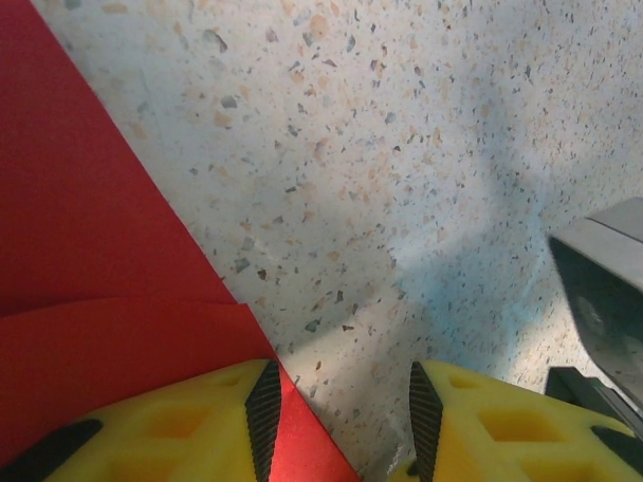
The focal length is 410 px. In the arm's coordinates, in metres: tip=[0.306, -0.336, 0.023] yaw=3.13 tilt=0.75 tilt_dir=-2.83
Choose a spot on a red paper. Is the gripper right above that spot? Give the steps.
Red paper: pixel (95, 293)
Where the gripper would land: (311, 356)
Error right in the picture ≈ -0.044 m
Error up in the picture ≈ 0.029 m
Picture right, in the arm's axes = (cos(yaw), sin(yaw)) = (cos(3.13), sin(3.13)) = (-1.000, 0.012)
Picture up, in the arm's axes = (-sin(yaw), cos(yaw)) = (-0.012, -1.000)
Move = error right * picture right + error up * picture up = -0.044 * (-1.000, 0.012) + 0.029 * (-0.012, -1.000) = (0.044, -0.030) m
Goal = tip + move = (0.306, -0.336) + (0.044, -0.030) = (0.350, -0.366) m
Length of the move = sqrt(0.044^2 + (-0.030)^2) = 0.053 m
Lined up (within 0.02 m)? 0.053 >= 0.02, so no
